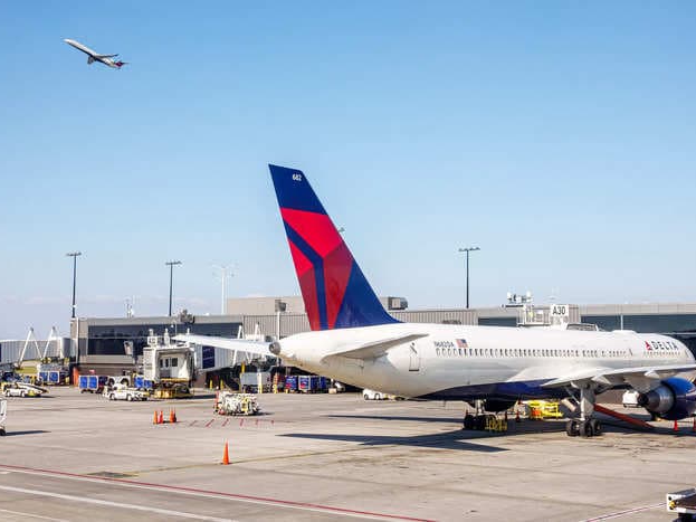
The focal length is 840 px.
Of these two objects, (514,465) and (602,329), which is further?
(602,329)

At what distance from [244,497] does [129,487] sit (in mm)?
3726

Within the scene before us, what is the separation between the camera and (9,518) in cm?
1862

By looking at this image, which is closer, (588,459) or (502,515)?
(502,515)

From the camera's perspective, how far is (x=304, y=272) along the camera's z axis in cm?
3091

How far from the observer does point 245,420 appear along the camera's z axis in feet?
152

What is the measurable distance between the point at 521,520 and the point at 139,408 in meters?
42.8

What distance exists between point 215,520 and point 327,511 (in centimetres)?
279

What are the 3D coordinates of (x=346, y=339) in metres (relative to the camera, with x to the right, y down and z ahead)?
(-0.04, 2.86, 30.66)

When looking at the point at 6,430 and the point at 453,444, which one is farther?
the point at 6,430

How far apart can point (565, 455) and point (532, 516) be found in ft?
39.8

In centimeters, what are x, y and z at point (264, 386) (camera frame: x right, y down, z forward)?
(-797, 1190, 7978)

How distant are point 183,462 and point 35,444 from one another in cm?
923

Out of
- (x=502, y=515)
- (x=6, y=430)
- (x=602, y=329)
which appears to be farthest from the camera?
(x=602, y=329)

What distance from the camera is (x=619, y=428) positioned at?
4216 cm

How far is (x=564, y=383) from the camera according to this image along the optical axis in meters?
38.7

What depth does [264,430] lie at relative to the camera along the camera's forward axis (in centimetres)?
4001

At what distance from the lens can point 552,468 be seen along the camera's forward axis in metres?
27.3

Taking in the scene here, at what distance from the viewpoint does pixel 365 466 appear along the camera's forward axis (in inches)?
1088

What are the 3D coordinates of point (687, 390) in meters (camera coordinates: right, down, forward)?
(15.84, 6.05, 39.23)

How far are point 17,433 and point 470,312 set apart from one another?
47417 mm

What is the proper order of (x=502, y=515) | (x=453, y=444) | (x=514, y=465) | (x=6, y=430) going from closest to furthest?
(x=502, y=515) < (x=514, y=465) < (x=453, y=444) < (x=6, y=430)

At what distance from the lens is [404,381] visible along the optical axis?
32417mm
